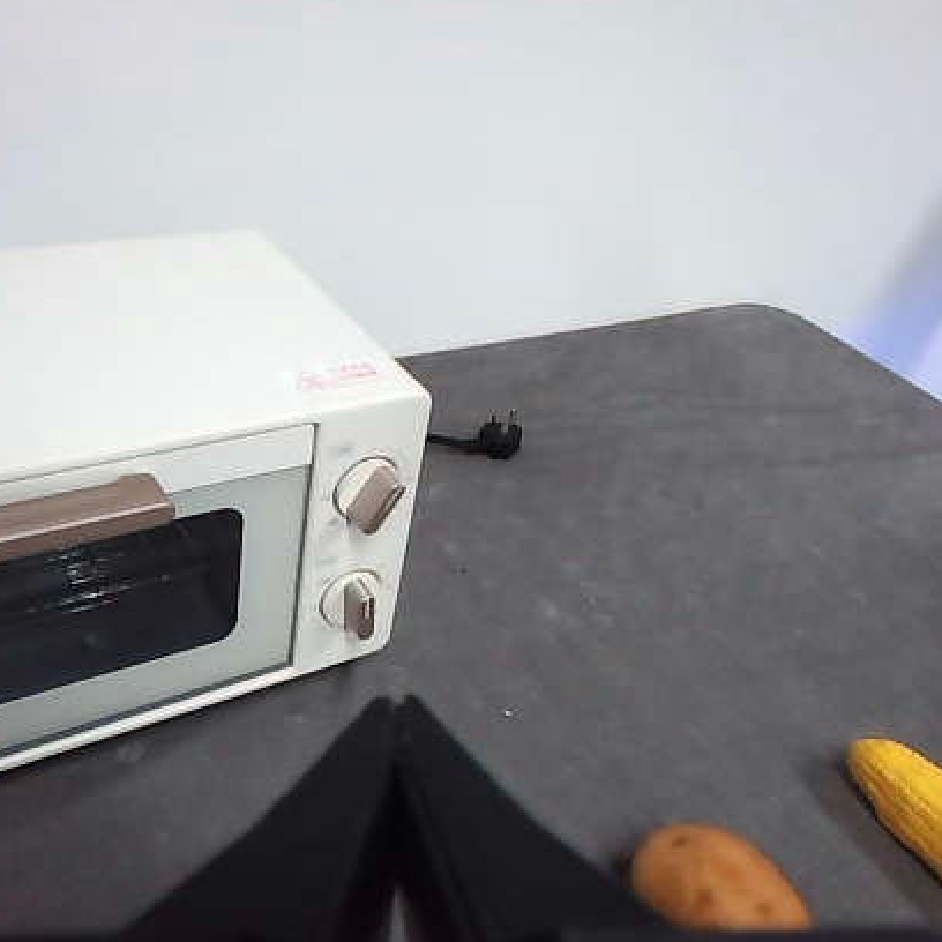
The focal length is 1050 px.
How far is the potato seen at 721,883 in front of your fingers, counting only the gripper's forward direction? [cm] approximately 29.1 cm
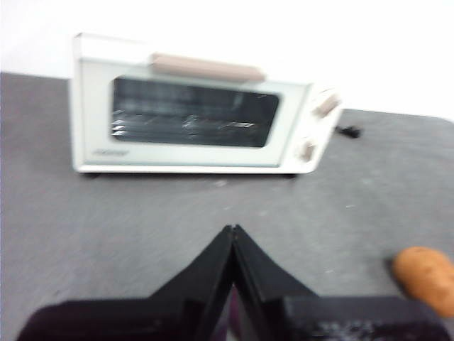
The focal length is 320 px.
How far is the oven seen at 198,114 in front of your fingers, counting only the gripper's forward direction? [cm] approximately 32.4 cm
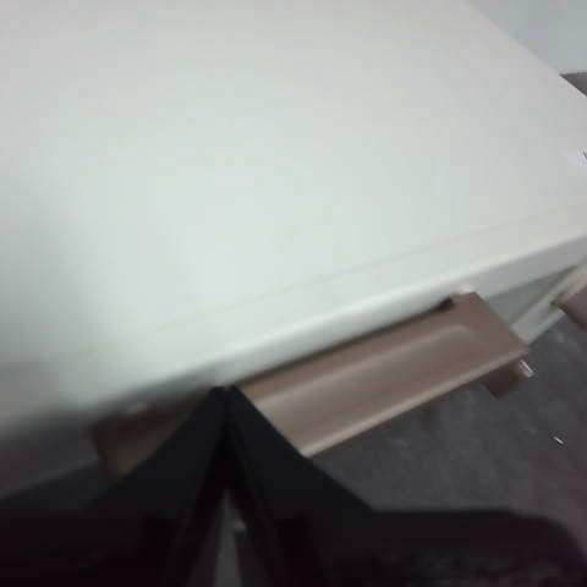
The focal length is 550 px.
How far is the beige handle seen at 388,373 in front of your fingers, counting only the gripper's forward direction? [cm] approximately 3.9 cm
